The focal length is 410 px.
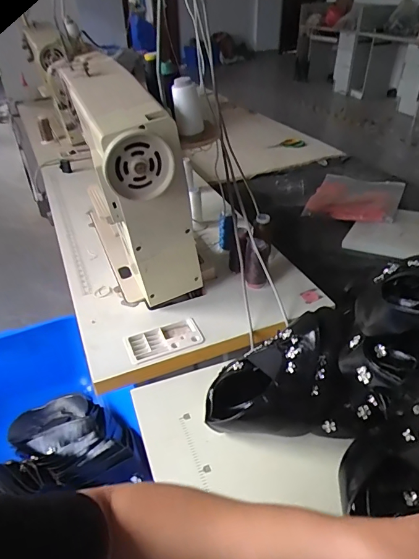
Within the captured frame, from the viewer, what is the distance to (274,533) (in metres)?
0.282

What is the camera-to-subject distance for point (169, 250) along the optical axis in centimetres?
82.3

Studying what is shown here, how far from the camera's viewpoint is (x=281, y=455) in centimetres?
64.6

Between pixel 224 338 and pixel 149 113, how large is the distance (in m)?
0.441

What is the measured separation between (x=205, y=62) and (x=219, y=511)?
33.04 inches

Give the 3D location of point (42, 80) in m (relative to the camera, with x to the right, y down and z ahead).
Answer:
(-0.572, -0.680, 1.403)

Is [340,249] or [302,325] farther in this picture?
[340,249]

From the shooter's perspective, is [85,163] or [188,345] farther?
[85,163]

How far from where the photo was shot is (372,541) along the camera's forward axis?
0.814 ft

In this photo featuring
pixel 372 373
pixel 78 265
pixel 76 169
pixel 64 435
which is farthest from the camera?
pixel 76 169

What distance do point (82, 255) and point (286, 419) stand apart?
2.306ft

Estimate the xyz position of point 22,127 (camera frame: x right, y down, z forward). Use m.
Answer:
(-0.902, -0.732, 1.978)

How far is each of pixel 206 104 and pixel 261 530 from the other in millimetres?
742

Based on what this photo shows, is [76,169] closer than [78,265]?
No

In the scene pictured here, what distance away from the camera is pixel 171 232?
0.787 meters

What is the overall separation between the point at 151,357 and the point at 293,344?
28.1 cm

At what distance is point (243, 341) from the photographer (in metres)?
0.833

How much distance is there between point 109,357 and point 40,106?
1.346 metres

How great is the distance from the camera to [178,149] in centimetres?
74.5

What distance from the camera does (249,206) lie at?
4.441 ft

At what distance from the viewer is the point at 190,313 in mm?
884

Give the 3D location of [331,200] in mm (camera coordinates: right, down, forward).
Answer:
(413, -269, 1388)

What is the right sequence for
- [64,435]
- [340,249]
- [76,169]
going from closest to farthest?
[64,435], [340,249], [76,169]
